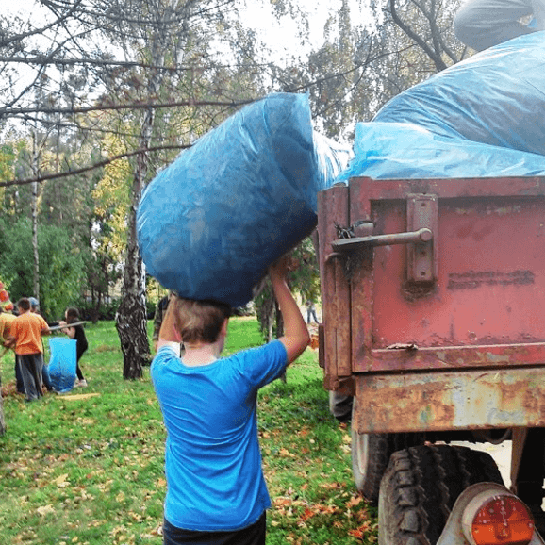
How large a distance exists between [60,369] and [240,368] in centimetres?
997

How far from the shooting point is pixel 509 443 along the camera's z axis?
6.46 meters

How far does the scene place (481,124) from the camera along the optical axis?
2.59m

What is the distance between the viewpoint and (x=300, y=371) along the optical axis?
1335 cm

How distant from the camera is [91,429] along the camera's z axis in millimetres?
8584

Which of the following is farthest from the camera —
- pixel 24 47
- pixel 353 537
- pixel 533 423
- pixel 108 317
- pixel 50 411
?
pixel 108 317

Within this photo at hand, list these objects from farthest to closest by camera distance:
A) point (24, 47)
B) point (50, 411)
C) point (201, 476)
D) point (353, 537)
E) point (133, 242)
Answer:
1. point (133, 242)
2. point (50, 411)
3. point (24, 47)
4. point (353, 537)
5. point (201, 476)

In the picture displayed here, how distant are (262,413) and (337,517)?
4.12 metres

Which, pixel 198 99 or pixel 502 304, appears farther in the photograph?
pixel 198 99

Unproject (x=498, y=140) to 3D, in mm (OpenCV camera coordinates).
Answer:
(889, -518, 2580)

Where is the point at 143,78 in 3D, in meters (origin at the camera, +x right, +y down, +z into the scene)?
(-1.51, -2.27, 7.66)

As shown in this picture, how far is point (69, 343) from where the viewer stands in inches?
453

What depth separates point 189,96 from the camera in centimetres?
749

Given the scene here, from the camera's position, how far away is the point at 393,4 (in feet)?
31.4

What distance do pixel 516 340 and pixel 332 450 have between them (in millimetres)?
5162

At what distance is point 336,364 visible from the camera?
2.06m

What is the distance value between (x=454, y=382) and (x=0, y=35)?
690 centimetres

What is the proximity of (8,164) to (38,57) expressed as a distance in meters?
18.0

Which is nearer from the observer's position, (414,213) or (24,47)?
(414,213)

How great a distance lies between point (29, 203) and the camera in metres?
29.5

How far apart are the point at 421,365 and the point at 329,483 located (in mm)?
4020

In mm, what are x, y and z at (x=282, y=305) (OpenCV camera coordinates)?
(40, 131, 2646)

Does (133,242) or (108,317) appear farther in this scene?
(108,317)
